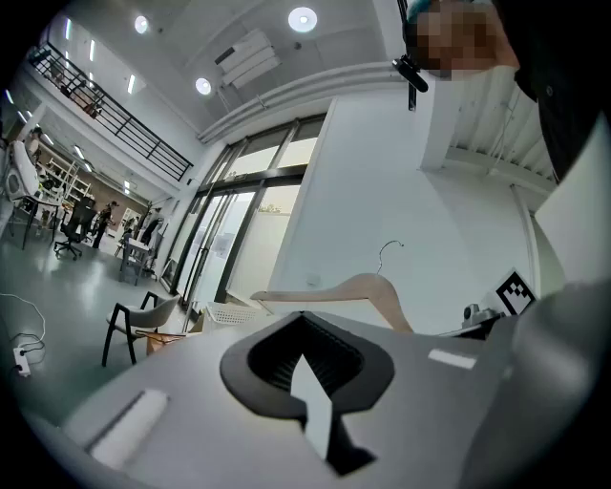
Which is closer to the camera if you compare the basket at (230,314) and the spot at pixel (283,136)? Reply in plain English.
The basket at (230,314).
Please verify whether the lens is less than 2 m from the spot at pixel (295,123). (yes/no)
no
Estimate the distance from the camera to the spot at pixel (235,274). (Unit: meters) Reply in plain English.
Its depth is about 1.94 m.
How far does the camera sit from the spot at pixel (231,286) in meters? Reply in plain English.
Depth: 1.90 m.
